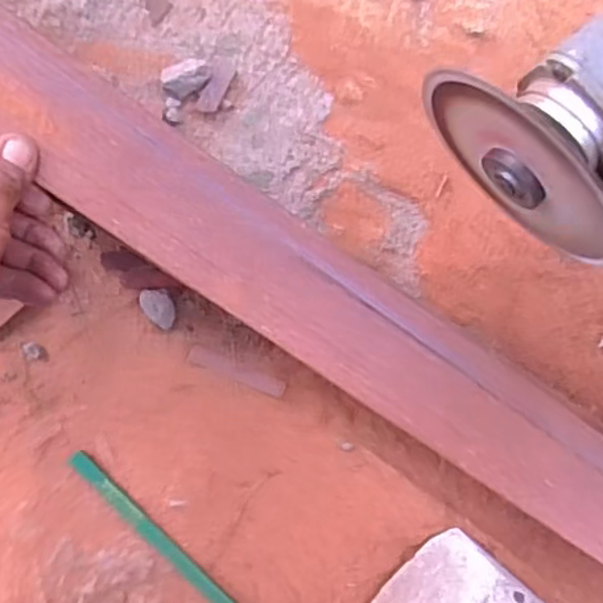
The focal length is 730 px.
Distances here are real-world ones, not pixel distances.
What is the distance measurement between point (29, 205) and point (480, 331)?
0.287 m

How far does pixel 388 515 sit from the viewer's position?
47.4cm

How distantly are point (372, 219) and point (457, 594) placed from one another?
0.235 metres

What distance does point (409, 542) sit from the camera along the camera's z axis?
47.2 centimetres

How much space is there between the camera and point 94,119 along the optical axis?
1.268 feet

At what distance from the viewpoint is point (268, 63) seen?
0.466 m

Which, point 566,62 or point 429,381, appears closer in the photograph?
point 566,62

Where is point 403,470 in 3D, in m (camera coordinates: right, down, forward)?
(0.067, 0.112, 0.478)

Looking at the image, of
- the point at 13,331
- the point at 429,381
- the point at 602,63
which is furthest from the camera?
the point at 13,331

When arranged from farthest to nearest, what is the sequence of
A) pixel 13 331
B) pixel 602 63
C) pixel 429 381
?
pixel 13 331, pixel 429 381, pixel 602 63

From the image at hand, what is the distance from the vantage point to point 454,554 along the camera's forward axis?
1.427 feet

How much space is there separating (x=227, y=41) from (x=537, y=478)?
1.077ft

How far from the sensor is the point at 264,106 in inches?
18.46

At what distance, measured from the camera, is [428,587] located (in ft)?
1.424

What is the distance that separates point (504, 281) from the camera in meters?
0.478

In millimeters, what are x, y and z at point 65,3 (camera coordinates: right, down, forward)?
(-142, -179, 452)

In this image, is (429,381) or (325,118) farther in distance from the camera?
(325,118)

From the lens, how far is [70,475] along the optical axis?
0.476 m

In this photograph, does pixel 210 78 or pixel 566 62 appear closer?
pixel 566 62

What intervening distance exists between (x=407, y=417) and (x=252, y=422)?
0.109 metres

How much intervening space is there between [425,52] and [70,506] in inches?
14.48

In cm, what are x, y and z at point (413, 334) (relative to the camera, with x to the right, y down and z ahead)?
(6.4, 1.9, 41.7)

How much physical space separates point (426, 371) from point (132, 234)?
7.11 inches
